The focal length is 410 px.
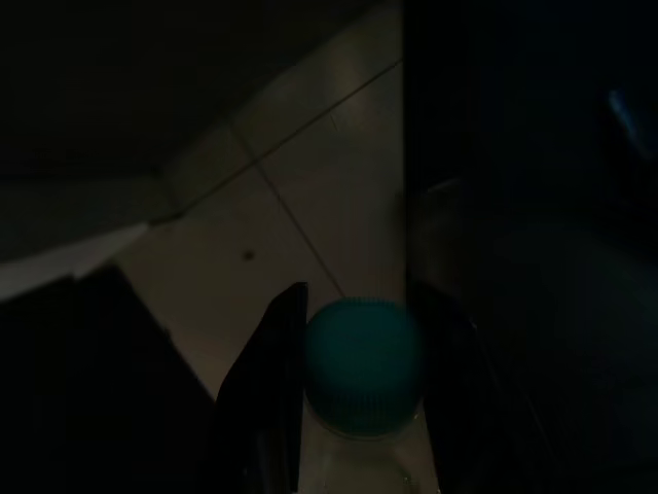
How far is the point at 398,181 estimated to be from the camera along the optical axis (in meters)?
0.586

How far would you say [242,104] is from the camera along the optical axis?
1.894ft

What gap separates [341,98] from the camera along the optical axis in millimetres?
569

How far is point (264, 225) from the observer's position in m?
0.627

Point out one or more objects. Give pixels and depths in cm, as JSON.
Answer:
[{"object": "bottle", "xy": [362, 412], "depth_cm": 8.3}, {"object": "teal cap", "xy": [362, 360], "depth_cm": 8.4}]

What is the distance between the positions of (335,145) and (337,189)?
6.3cm

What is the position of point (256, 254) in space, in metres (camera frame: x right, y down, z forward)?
(-0.112, 0.012, 0.640)

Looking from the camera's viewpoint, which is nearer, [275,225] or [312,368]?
[312,368]

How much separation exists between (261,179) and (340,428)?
55.0 centimetres

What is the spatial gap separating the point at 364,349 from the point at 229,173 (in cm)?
56.5

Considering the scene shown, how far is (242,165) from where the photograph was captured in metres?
0.608

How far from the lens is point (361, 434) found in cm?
8.7

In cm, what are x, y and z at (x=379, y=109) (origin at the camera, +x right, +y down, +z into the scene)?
(7.1, -19.0, 56.7)

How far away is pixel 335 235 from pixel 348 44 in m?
0.264

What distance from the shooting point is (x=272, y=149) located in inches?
23.53

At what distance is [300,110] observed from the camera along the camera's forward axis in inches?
22.81

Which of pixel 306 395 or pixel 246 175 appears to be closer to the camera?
pixel 306 395
